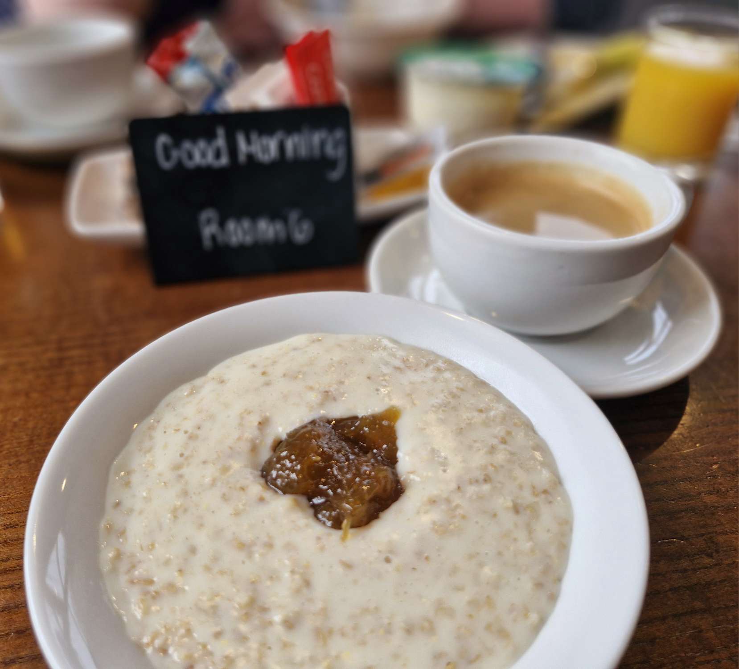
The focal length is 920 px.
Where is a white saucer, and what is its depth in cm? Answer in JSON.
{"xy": [597, 351], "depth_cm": 39.4}
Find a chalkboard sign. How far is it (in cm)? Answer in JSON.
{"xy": [247, 192], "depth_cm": 45.1}
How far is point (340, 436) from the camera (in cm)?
33.3
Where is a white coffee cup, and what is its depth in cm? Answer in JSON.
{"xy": [539, 262], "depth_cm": 35.9}
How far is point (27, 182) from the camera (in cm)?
55.3
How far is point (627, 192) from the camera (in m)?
0.41
